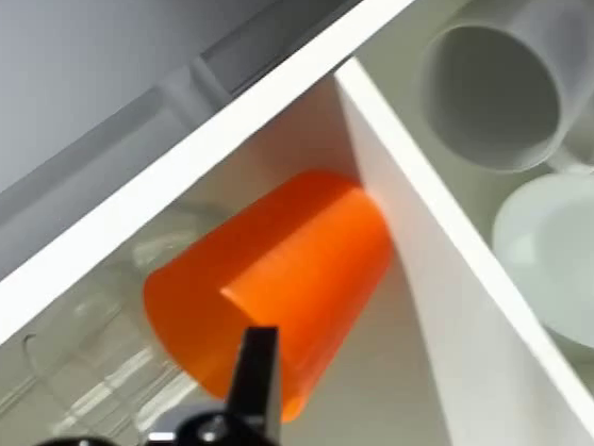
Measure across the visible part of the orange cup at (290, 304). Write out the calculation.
True span ≈ 6.7 cm
Endpoints: (229, 219), (330, 360)
Apparent span = sqrt((330 - 229)^2 + (360 - 219)^2) = 173 px
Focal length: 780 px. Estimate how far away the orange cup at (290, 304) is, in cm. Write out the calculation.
Depth = focal length * true span / apparent span = 780 * 6.7 / 173 = 30.2 cm
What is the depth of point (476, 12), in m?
0.418
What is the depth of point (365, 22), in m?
0.300
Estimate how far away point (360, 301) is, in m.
0.312
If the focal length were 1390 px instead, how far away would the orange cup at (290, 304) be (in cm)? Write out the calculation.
Depth = focal length * true span / apparent span = 1390 * 6.7 / 173 = 53.8 cm
